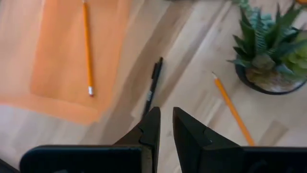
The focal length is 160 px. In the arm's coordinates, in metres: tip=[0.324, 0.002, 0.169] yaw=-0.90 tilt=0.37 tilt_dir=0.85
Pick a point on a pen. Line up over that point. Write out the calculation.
Pen: at (153, 86)
Spot straight below the gripper: (167, 99)
Gap right in the image ≈ -0.025 m
Gap up in the image ≈ 0.023 m
Image right, in the arm's axes = (cos(yaw), sin(yaw)) = (cos(-0.90), sin(-0.90)) = (0.622, -0.783)
Image up, in the arm's axes = (-sin(yaw), cos(yaw)) = (0.783, 0.622)
Move = gap right × image right + gap up × image up = -0.025 × (0.622, -0.783) + 0.023 × (0.783, 0.622) = (0.002, 0.034) m
Target = tip + move = (0.324, 0.002) + (0.002, 0.034) = (0.326, 0.036) m
Distance to move = √(0.002² + 0.034²) = 0.034 m
Lined up before the move (within 0.02 m)? 0.034 ≥ 0.02, so no
